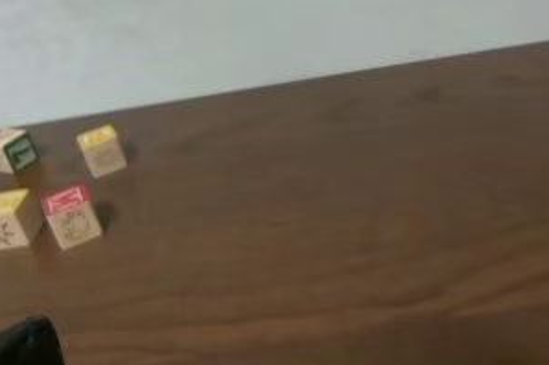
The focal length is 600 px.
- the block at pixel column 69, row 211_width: 3 centimeters
